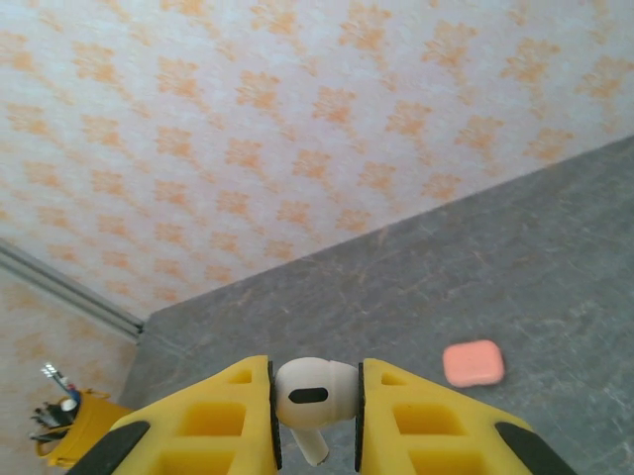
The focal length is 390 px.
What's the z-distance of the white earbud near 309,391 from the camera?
82 mm
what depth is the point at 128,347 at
851 mm
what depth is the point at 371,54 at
429 mm
